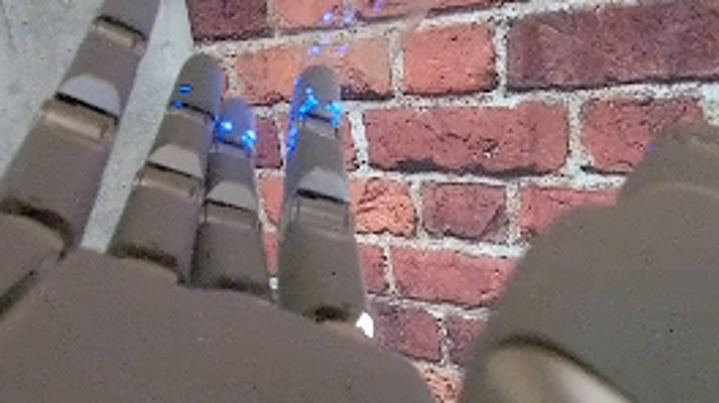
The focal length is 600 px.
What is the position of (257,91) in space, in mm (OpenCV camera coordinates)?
(-115, -113, 651)

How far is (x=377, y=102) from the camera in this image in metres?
0.593

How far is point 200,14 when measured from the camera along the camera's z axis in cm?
65.1

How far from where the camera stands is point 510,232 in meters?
0.579

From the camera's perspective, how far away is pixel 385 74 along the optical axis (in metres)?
0.578

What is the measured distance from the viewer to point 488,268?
602mm

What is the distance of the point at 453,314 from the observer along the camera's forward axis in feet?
2.112

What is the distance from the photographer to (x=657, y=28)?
0.456 metres

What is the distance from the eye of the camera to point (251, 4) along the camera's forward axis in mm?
613

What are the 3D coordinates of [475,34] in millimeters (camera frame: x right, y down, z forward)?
(97, -134, 523)

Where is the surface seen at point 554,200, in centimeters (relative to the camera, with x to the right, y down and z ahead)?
(16.5, -0.3, 54.6)

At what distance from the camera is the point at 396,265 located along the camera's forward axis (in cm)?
65.4
